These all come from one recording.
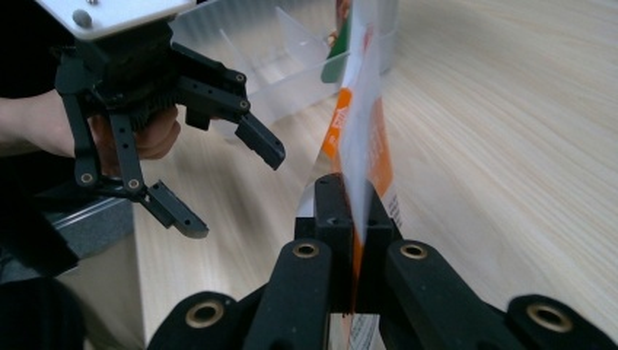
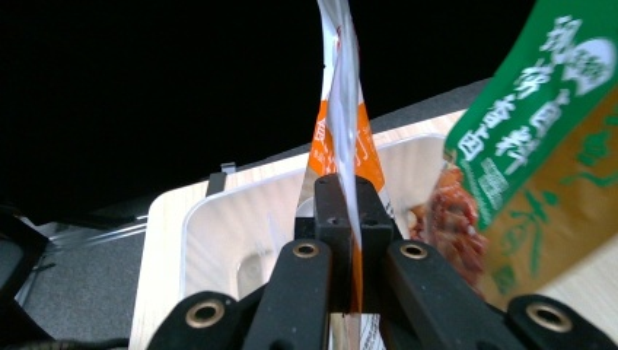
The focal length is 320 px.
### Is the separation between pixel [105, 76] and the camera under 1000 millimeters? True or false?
True.

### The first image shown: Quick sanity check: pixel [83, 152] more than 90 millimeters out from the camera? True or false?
True.

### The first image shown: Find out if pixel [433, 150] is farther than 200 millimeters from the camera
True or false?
True.

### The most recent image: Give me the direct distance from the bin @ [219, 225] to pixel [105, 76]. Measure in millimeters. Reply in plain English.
About 700 millimeters apart.

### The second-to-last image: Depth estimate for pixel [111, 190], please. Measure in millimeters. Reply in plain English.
It's roughly 178 millimeters from the lens.

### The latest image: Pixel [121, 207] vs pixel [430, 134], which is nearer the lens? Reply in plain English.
pixel [430, 134]

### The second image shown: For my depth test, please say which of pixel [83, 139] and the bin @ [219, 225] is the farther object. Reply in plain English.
The farther one is pixel [83, 139].

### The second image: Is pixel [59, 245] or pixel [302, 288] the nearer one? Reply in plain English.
Closer: pixel [302, 288]

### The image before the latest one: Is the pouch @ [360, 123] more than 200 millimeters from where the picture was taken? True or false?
False.

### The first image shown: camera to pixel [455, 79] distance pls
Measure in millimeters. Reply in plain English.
Estimated at 340 millimeters.

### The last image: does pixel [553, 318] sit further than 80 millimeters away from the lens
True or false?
False.

